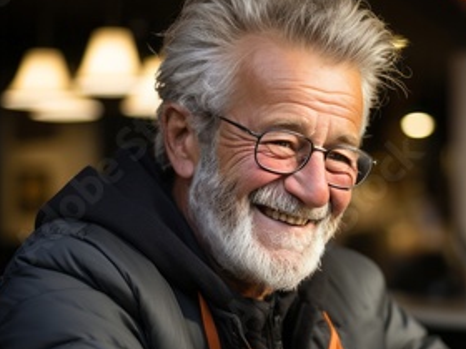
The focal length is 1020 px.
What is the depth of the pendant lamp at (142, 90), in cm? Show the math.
Edges: (157, 56), (135, 117)
Actual size: about 35.1 cm
Apparent size = sqrt((157 - 135)^2 + (117 - 56)^2) = 65 px
Distance = focal length * actual size / apparent size = 1020 * 35.1 / 65 = 550.8 cm
